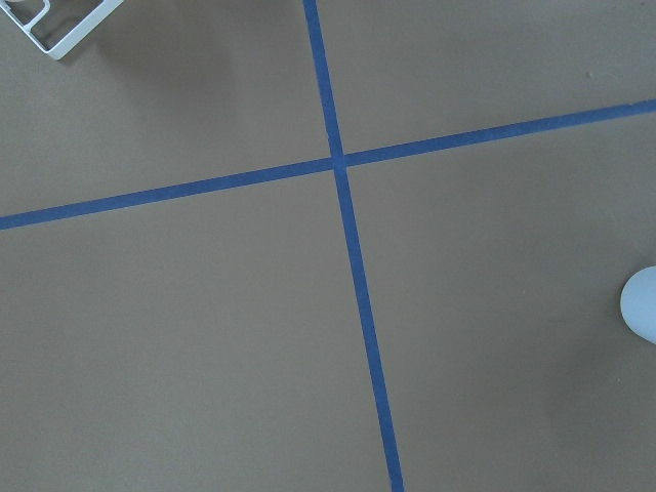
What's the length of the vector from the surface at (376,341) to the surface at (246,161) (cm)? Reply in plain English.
Approximately 17.5 cm.
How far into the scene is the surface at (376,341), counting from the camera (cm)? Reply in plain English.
37.4 cm or so.
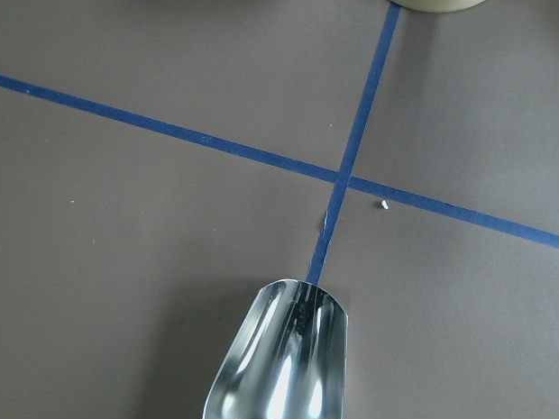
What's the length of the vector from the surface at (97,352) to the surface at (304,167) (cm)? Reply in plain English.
Approximately 22.9 cm.
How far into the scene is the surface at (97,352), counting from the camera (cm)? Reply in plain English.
34.3 cm or so.
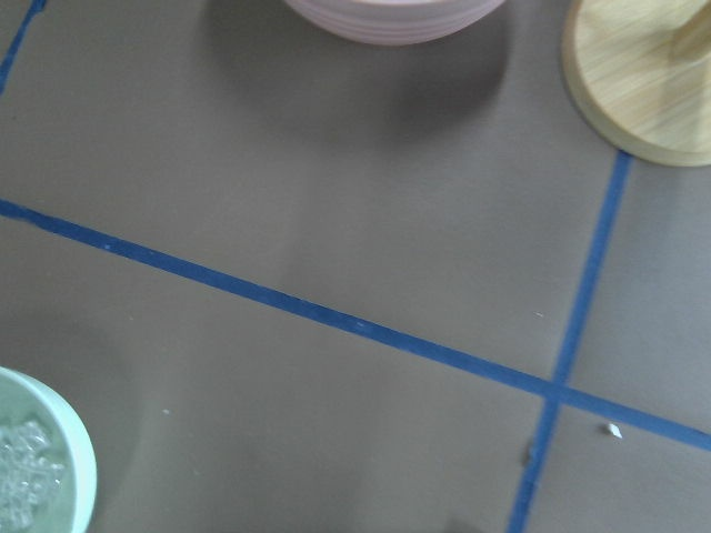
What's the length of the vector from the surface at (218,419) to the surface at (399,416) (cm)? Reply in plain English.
Approximately 10.7 cm.
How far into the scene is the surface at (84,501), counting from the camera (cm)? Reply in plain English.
28.3 cm or so.
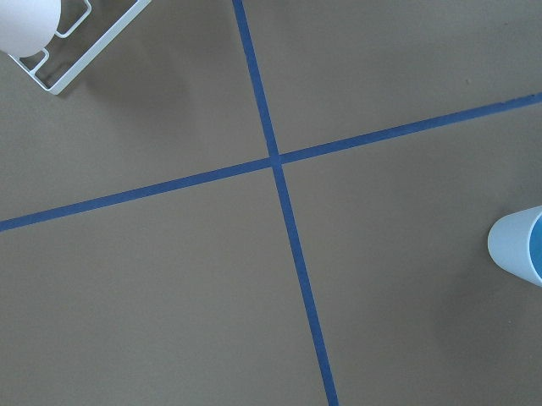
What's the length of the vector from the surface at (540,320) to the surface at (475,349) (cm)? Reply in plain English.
Approximately 7.0 cm.
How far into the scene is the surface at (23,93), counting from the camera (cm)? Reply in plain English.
40.5 cm or so.
